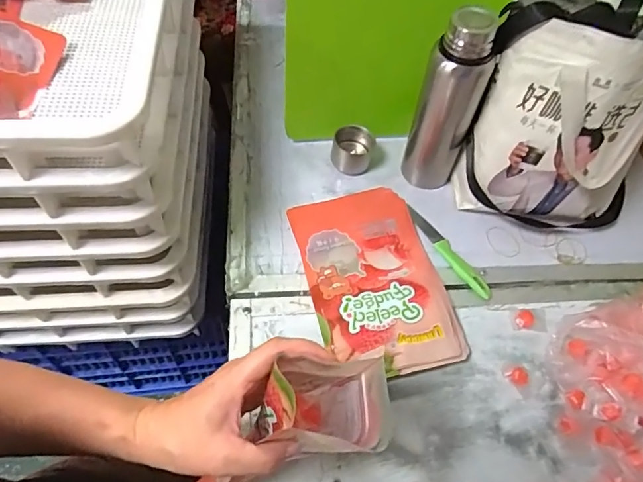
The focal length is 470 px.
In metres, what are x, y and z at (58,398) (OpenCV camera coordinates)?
(-0.202, 0.122, 0.360)

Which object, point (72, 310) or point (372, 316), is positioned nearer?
point (372, 316)

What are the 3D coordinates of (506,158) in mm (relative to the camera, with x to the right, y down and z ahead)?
(240, -107, 605)

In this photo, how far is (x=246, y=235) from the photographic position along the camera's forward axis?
25.58 inches

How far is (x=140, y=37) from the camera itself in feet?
1.715

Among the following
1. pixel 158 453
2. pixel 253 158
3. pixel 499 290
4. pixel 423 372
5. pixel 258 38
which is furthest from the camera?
pixel 258 38

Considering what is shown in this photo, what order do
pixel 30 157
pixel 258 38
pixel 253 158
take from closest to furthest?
pixel 30 157, pixel 253 158, pixel 258 38

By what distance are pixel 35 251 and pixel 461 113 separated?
1.792 feet

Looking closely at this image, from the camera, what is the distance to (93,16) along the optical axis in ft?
1.789

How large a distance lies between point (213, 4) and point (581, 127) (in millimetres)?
855

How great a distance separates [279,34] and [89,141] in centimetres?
59.6

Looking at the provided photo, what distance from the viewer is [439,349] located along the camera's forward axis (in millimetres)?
545

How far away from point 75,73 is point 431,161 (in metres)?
0.471

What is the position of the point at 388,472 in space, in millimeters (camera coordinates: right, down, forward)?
(70, 242, 487)

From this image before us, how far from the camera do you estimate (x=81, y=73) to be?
48.8cm

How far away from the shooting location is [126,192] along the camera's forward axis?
49.6 centimetres

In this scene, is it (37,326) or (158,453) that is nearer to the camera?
(158,453)

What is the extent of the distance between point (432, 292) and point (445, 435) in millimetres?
170

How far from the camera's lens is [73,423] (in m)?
0.348

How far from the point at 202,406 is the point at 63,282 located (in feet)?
1.152

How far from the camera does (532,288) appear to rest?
63.3 centimetres

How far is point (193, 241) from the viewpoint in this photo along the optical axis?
68.5 centimetres

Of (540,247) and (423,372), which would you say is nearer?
(423,372)
